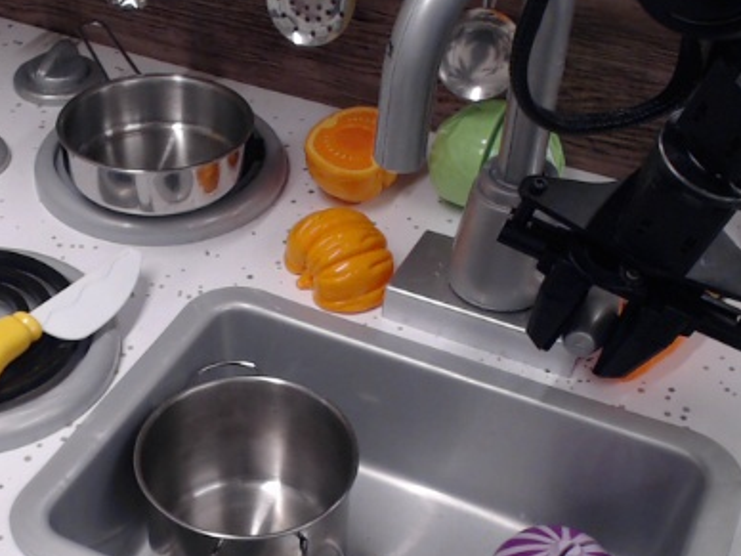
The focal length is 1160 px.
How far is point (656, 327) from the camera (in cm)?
43.3
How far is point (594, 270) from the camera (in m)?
0.43
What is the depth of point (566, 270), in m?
0.43
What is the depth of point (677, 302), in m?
0.43
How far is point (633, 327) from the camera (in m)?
0.47
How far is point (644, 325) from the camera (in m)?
0.45
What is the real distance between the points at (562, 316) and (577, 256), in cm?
2.7
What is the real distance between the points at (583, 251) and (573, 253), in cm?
0.4
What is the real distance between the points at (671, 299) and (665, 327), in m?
0.01
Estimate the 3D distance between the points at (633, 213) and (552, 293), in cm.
4.8
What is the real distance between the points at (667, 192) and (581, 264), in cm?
4.7
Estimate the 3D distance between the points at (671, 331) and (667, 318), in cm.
0.7
